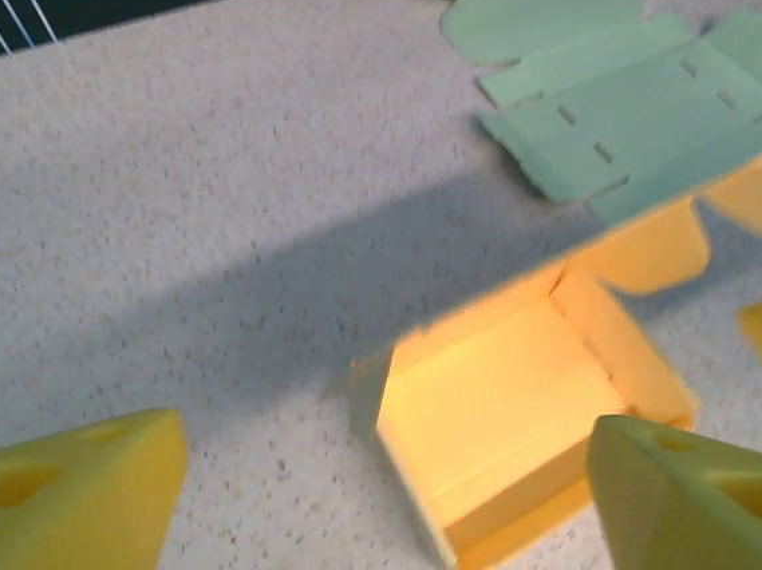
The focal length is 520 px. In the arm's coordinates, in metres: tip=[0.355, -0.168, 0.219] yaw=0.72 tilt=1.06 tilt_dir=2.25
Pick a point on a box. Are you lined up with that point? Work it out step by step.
Box: pixel (520, 410)
Where the gripper would land if it went straight down: (358, 535)
Gap right in the image ≈ 0.091 m
Gap up in the image ≈ 0.065 m
Image right, in the arm's axes = (cos(yaw), sin(yaw)) = (cos(0.72), sin(0.72)) = (0.752, 0.659)
Image up, in the arm's axes = (-sin(yaw), cos(yaw)) = (-0.659, 0.752)
Move = gap right * image right + gap up * image up = 0.091 * (0.752, 0.659) + 0.065 * (-0.659, 0.752) = (0.026, 0.109) m
Goal = tip + move = (0.355, -0.168) + (0.026, 0.109) = (0.381, -0.059) m
Distance to move = sqrt(0.026^2 + 0.109^2) = 0.112 m
Lined up (within 0.02 m)? 0.112 >= 0.02, so no
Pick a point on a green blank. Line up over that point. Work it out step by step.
Green blank: pixel (620, 88)
Where the gripper would land if it went straight down: (358, 535)
Gap right in the image ≈ 0.214 m
Gap up in the image ≈ 0.341 m
Image right, in the arm's axes = (cos(yaw), sin(yaw)) = (cos(0.72), sin(0.72)) = (0.752, 0.659)
Image up, in the arm's axes = (-sin(yaw), cos(yaw)) = (-0.659, 0.752)
Move = gap right * image right + gap up * image up = 0.214 * (0.752, 0.659) + 0.341 * (-0.659, 0.752) = (-0.064, 0.397) m
Goal = tip + move = (0.355, -0.168) + (-0.064, 0.397) = (0.291, 0.229) m
Distance to move = sqrt((-0.064)^2 + 0.397^2) = 0.402 m
Lined up to begin with (within 0.02 m)? 0.402 >= 0.02, so no
